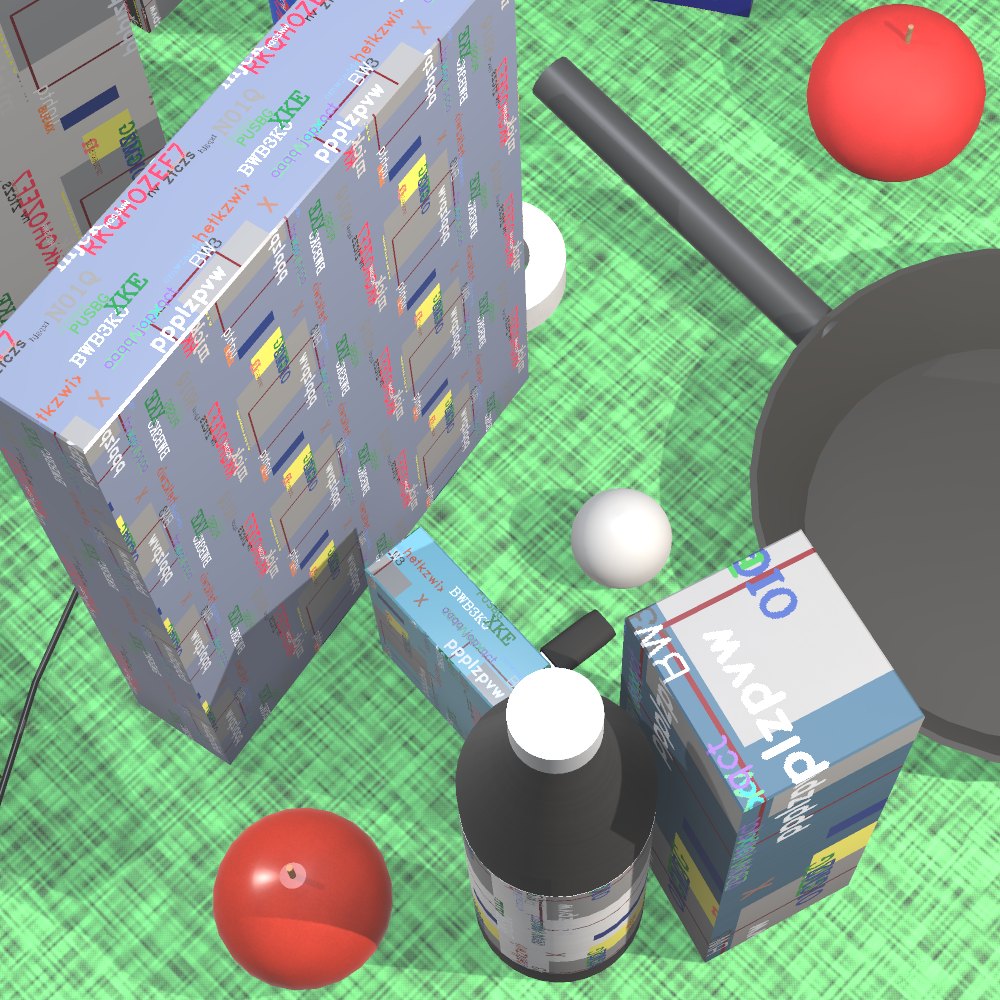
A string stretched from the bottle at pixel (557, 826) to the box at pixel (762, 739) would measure 7.2 centimetres.
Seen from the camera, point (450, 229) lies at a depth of 74.0 centimetres.
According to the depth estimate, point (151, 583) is 67.4 centimetres from the camera.
